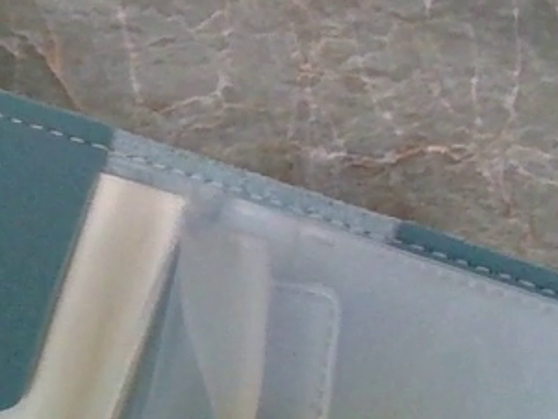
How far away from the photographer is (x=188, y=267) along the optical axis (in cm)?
10.0

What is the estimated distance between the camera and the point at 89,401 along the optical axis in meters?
0.10

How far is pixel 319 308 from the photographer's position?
0.10 meters

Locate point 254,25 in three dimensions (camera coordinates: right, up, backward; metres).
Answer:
(-0.004, 0.027, -0.106)

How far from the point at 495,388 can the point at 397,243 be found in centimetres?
2.2

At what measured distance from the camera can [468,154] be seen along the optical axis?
104mm

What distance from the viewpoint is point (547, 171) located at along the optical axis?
0.338 ft

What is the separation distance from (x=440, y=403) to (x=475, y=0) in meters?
0.06

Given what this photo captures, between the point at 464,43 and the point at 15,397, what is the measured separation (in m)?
0.08

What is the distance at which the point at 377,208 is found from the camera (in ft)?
0.34

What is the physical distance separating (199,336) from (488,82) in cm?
5.4

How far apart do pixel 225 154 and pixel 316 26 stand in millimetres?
23

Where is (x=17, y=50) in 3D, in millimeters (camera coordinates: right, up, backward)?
(-40, 24, -108)

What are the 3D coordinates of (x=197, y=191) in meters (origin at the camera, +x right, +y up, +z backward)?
(-0.012, 0.003, -0.103)

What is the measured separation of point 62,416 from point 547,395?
0.07 metres

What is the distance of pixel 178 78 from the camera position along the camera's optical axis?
10.7cm

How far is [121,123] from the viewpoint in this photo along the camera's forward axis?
10.7 cm

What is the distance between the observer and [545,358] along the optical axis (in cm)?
9.5
